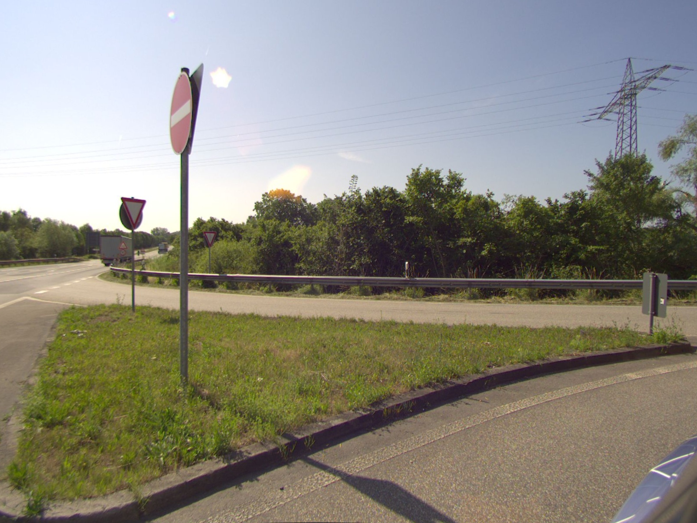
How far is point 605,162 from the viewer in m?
27.5

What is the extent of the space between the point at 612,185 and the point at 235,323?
2661 centimetres

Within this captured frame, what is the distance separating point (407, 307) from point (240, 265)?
22.0 meters

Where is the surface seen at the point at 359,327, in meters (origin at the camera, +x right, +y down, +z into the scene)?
(0.20, 1.23, 8.50)

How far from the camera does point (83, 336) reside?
6960 millimetres

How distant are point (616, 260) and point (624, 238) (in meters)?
2.91

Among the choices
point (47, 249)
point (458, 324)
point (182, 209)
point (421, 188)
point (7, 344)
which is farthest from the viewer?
point (47, 249)

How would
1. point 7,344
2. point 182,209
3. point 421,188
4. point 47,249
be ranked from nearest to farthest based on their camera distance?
point 182,209, point 7,344, point 421,188, point 47,249

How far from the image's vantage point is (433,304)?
14.0 metres

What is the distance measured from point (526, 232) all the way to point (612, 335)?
17.4 meters

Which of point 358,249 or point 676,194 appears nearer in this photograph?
point 358,249

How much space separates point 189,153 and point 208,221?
51545 mm

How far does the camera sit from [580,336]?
277 inches

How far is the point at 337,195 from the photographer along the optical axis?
24285 millimetres

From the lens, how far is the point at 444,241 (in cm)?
2359

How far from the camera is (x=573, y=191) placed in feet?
84.9

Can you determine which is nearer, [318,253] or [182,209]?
[182,209]

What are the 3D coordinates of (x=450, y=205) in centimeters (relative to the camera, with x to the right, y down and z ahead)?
(551, -295, 2399)

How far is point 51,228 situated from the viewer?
69661 millimetres

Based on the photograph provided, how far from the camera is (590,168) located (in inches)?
1104

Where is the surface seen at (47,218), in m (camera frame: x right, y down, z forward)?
(-52.57, -7.18, 71.90)

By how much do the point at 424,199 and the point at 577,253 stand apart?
27.6 ft

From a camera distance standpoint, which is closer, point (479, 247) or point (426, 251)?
point (479, 247)
